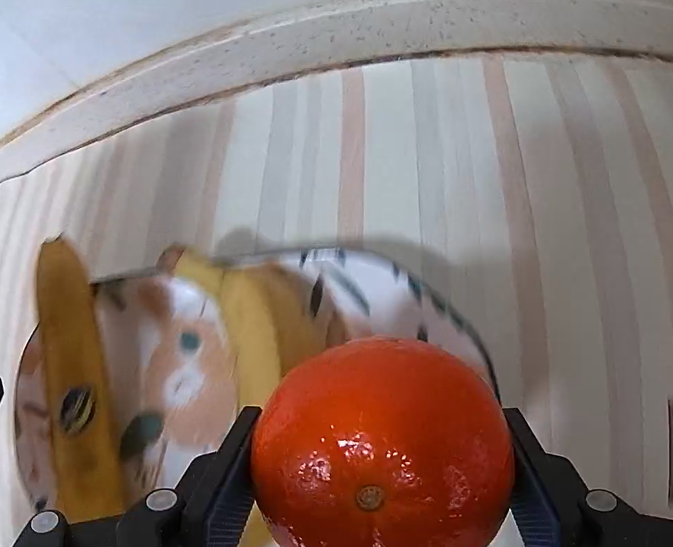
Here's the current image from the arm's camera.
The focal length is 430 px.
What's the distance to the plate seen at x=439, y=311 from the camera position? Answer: 15.5 centimeters
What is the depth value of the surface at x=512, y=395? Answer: 16.2 centimeters
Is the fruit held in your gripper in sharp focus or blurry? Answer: Sharp
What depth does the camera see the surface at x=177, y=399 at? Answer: 19.6 centimeters
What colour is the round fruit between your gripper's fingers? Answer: It is a bright reddish-orange.
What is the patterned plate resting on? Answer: A striped surface
